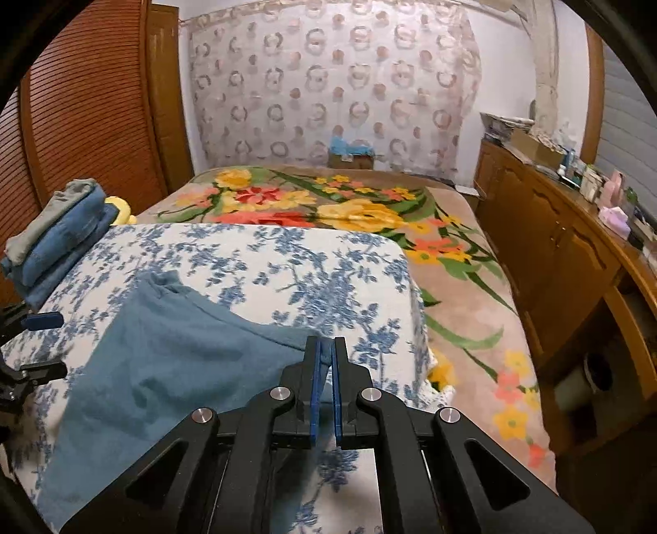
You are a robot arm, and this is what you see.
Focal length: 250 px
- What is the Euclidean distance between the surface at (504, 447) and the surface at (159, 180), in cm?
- 162.4 cm
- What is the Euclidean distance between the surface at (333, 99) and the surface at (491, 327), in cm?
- 178.9 cm
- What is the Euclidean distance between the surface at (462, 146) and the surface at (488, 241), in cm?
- 75.6 cm
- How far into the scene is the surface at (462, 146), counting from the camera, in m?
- 1.584 m
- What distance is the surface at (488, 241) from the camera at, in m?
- 1.513 m
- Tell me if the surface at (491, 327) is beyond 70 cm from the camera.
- no
